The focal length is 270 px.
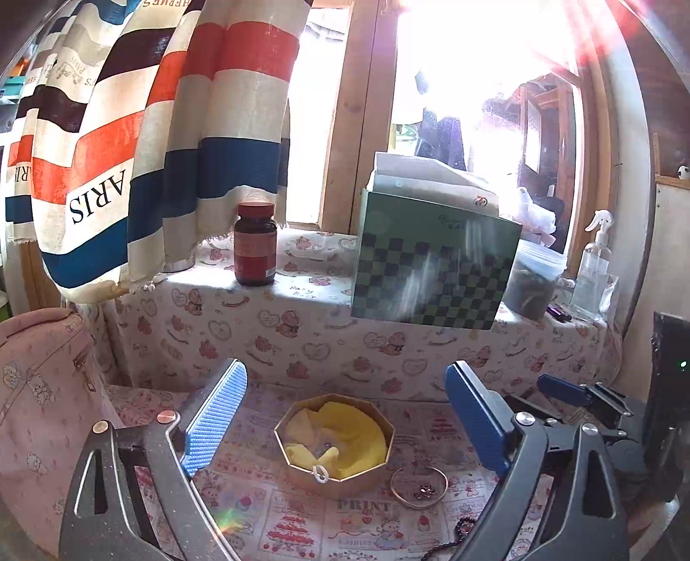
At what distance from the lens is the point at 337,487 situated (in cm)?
19.1

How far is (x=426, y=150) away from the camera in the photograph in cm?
71.8

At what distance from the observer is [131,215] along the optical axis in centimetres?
20.3

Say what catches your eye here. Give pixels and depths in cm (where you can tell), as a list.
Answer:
- striped curtain (151, 129): 17.8 cm
- pink bag (43, 414)
- gold octagonal box (334, 439): 26.4 cm
- small flower brooch (425, 491): 21.5 cm

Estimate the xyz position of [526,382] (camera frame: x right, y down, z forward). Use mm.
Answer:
(311, 160, 351)

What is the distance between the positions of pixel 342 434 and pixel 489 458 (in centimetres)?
24.3

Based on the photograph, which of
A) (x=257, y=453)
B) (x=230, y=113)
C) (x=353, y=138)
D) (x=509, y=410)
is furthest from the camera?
(x=353, y=138)

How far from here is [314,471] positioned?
0.631ft

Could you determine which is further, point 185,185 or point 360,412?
point 360,412

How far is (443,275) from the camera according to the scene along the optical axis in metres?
0.26

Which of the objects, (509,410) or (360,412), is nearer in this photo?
(509,410)

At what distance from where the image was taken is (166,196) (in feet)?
0.67

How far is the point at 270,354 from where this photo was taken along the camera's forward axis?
0.34 meters

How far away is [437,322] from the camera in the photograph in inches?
11.30

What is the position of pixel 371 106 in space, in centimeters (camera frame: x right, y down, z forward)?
(4.7, -30.4, 36.8)

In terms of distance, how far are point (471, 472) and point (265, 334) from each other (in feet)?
1.03

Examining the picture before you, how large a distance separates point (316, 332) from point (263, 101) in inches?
10.83

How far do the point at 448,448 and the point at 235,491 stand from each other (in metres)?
0.25
